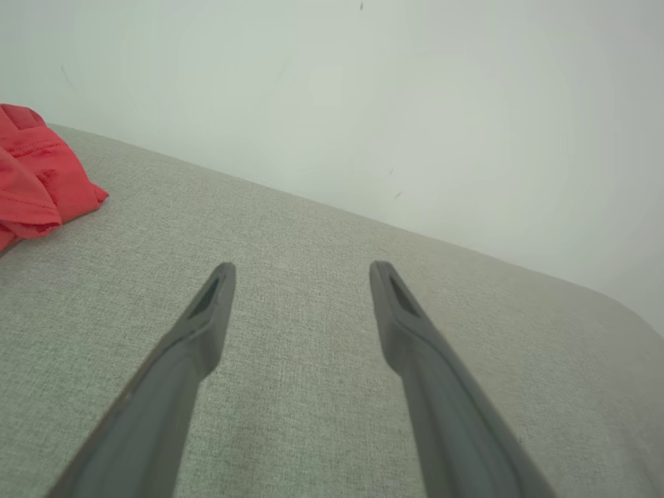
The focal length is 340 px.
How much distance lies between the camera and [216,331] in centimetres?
8.0

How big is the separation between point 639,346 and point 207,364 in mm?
597

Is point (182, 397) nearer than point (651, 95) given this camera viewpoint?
Yes

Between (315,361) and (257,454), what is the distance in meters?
0.072

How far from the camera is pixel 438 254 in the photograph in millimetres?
453

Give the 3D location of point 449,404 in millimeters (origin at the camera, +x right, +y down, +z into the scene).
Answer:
(23, 31, 66)

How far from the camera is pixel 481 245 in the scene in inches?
28.53

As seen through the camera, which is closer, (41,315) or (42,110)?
(41,315)

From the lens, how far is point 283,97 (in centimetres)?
54.7

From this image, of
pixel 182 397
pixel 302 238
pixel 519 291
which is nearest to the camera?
pixel 182 397

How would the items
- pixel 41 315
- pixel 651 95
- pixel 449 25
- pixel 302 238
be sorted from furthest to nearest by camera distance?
pixel 651 95 → pixel 449 25 → pixel 302 238 → pixel 41 315

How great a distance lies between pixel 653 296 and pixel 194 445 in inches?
43.03

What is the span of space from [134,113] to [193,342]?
0.598 metres

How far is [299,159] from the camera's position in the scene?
1.964 ft

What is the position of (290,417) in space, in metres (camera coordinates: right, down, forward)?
(-0.024, 0.099, 0.188)

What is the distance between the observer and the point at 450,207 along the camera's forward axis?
675 millimetres

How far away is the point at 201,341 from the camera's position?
0.245ft

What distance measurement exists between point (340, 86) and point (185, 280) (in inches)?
17.27

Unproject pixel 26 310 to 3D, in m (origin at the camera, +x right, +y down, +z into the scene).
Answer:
(-0.178, 0.036, 0.173)

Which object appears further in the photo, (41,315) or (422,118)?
(422,118)

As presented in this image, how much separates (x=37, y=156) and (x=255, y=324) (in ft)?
0.688

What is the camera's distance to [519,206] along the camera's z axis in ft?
2.254

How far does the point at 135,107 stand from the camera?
52.4 centimetres
